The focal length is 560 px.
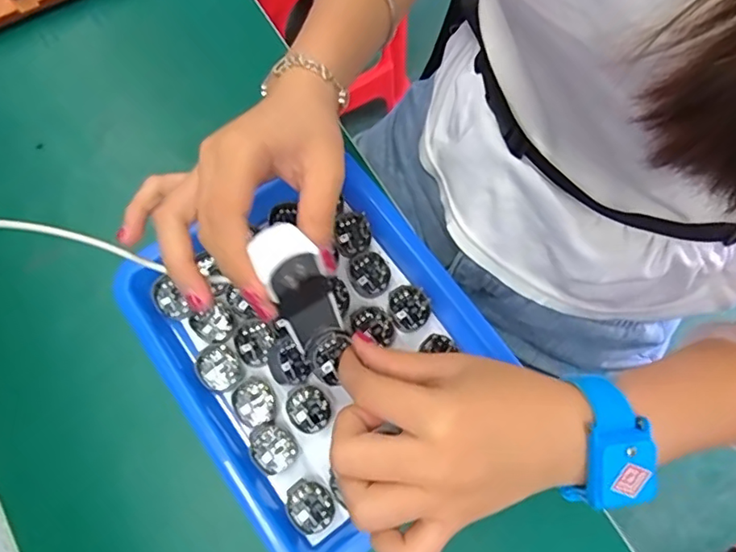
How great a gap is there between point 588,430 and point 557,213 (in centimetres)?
16.7

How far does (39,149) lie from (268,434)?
0.850 ft

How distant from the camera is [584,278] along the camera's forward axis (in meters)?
0.388

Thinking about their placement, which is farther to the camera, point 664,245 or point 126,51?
point 126,51

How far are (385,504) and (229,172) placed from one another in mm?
159

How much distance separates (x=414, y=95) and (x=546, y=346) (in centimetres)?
25.4

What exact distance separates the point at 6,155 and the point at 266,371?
24.1cm

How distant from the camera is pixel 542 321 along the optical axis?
17.43 inches

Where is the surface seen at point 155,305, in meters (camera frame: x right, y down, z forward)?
(-0.133, 0.019, 0.348)

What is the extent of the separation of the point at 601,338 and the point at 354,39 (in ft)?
0.965

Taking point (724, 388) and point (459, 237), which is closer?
point (724, 388)

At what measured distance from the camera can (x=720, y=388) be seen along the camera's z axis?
0.908 feet

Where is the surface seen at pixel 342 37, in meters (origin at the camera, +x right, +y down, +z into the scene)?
(-0.015, -0.143, 0.332)

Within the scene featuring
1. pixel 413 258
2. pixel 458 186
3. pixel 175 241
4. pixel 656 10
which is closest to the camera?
pixel 656 10

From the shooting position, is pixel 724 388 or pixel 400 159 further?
pixel 400 159

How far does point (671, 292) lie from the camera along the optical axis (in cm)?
40.8

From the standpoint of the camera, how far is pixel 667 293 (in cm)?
40.9

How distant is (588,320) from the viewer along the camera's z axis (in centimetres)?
43.1

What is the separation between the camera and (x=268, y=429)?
32.6cm

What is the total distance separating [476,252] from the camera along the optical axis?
0.417 meters

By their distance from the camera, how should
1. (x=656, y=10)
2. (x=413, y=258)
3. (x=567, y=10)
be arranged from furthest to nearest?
1. (x=413, y=258)
2. (x=567, y=10)
3. (x=656, y=10)

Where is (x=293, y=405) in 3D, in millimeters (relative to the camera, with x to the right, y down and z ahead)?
(-45, 77, 333)

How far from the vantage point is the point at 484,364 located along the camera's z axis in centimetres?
26.5
